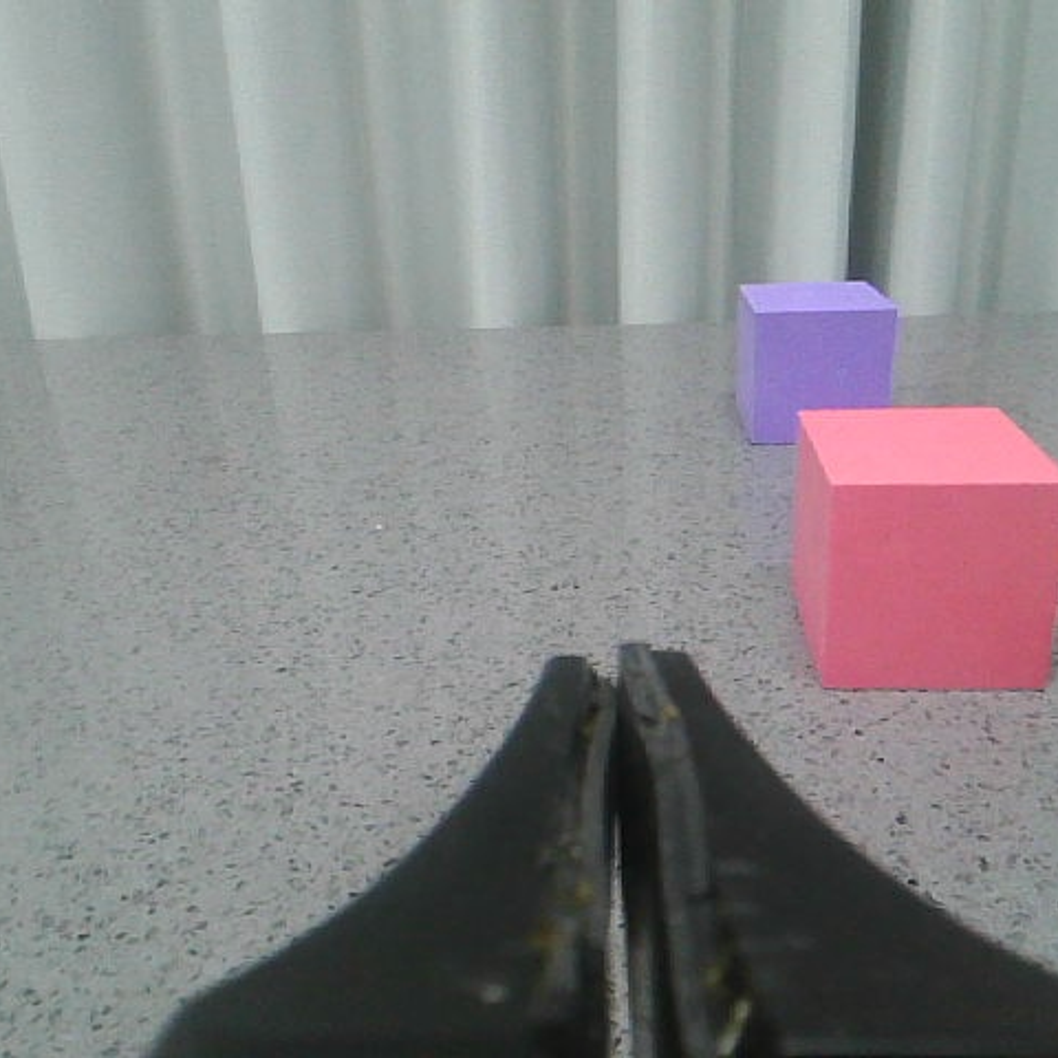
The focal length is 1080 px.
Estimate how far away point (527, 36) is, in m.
0.66
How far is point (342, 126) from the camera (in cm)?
68.1
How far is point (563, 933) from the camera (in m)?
0.07
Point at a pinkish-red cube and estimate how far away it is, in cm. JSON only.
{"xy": [931, 508], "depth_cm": 27.6}
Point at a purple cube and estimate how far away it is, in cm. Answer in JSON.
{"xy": [814, 340], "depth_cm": 46.3}
